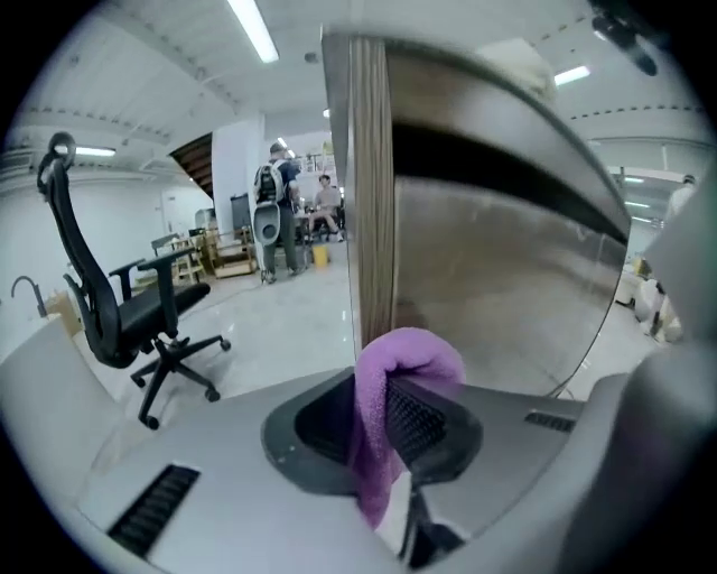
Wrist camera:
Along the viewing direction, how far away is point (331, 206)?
3.08 m
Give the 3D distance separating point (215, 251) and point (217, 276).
0.47 m
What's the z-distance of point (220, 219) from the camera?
2.37 m
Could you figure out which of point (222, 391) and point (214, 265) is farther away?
point (214, 265)
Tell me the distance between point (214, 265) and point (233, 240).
0.53 m
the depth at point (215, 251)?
2.31 m
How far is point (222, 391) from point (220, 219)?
3.07 m
